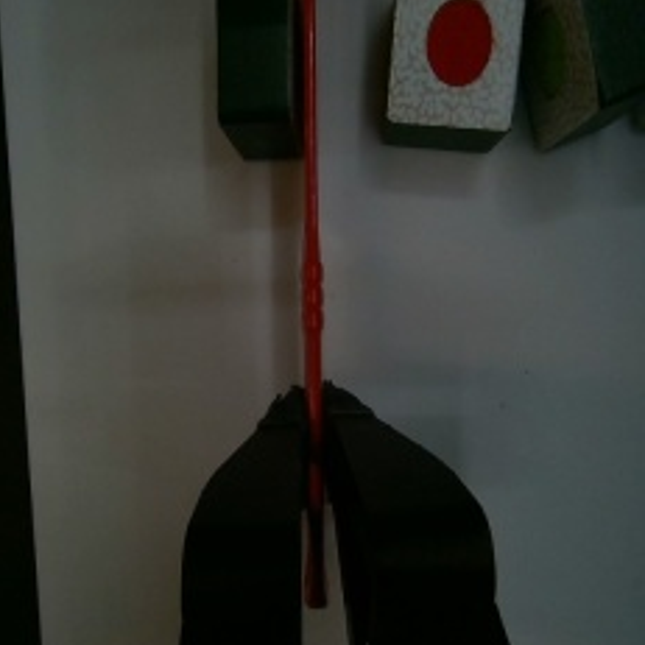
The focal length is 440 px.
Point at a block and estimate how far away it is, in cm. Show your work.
Pixel: (456, 60)
Opposite edges: (392, 63), (515, 75)
Apparent size = sqrt((515 - 392)^2 + (75 - 63)^2) = 124 px
True size ≈ 3.2 cm
Depth = focal length * true size / apparent size = 440 * 3.2 / 124 = 11.4 cm
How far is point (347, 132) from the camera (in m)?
0.15
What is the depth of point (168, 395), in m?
0.17
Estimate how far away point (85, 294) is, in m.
0.17
